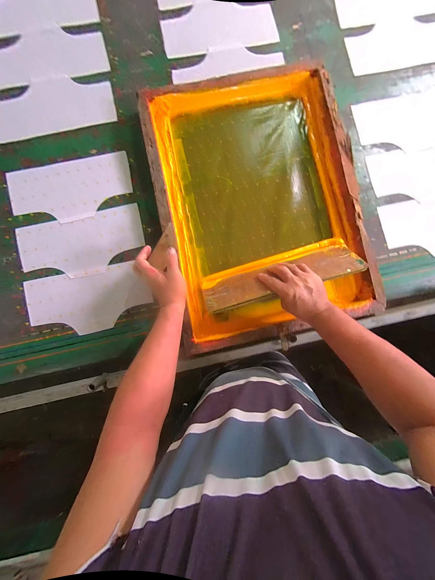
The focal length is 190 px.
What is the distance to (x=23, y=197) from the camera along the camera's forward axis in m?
0.549

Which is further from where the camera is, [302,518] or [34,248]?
[34,248]

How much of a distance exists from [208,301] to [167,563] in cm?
35.1

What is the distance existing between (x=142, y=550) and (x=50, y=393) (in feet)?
1.637

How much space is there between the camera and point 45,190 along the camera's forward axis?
0.537 metres

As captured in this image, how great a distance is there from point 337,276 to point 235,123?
0.513 m

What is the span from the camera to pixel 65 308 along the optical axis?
1.697 ft

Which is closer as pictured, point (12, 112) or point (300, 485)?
point (300, 485)

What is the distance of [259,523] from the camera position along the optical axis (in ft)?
0.572

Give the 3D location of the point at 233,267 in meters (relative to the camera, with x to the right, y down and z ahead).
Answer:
(0.045, -0.062, 0.526)

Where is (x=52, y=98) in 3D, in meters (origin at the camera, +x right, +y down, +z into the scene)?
(-0.470, -0.547, 0.546)

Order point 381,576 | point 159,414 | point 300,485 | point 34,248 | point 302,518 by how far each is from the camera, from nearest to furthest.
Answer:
point 381,576 → point 302,518 → point 300,485 → point 159,414 → point 34,248

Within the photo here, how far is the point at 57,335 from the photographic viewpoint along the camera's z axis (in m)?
0.510

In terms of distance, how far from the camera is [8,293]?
533 millimetres

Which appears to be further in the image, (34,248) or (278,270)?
(34,248)

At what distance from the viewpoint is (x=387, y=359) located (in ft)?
1.051

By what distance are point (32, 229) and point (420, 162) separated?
1.126 meters

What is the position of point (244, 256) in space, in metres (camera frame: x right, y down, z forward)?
(0.075, -0.092, 0.529)

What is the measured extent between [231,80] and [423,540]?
85.9cm

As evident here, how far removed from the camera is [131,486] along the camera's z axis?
238 mm

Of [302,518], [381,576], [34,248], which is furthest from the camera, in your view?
[34,248]

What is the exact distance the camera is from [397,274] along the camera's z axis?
544 millimetres

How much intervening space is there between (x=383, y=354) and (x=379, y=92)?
0.770m
